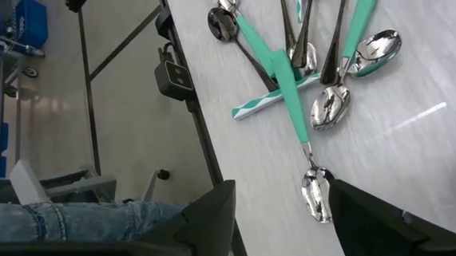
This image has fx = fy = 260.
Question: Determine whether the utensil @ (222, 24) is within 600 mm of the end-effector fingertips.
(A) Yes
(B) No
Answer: A

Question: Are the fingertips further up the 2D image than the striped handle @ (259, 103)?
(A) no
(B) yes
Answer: A

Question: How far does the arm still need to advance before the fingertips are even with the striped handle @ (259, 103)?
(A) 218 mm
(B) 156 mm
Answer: A

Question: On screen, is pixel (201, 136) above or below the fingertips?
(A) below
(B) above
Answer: B

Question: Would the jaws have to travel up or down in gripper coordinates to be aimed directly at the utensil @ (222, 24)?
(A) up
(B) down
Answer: A

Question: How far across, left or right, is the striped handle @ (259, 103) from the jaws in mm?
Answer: left 6 mm

